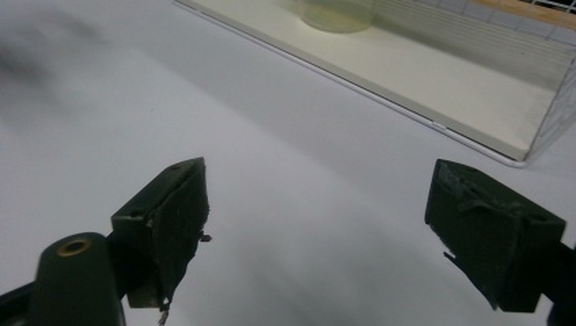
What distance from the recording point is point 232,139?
0.218 meters

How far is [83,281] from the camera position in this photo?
5.2cm

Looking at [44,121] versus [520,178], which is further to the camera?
[44,121]

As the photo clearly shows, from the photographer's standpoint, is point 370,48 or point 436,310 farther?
point 370,48

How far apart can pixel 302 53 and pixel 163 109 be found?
0.427ft

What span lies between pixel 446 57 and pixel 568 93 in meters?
0.090

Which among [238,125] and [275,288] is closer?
[275,288]

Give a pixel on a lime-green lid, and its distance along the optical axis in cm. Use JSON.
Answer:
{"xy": [338, 15], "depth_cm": 30.3}

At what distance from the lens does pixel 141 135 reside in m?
0.221

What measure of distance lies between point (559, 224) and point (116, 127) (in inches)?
10.04

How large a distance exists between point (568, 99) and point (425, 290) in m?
0.188

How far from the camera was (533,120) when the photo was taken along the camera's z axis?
0.204m

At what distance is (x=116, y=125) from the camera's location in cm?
22.9

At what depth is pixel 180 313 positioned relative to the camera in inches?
5.70

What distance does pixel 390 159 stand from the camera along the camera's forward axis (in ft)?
0.668

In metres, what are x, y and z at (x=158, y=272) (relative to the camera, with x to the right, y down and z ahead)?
(-0.029, 0.024, 0.065)

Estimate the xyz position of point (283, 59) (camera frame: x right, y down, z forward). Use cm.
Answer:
(-0.4, -9.9, 28.3)

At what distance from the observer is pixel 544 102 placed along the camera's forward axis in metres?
0.215
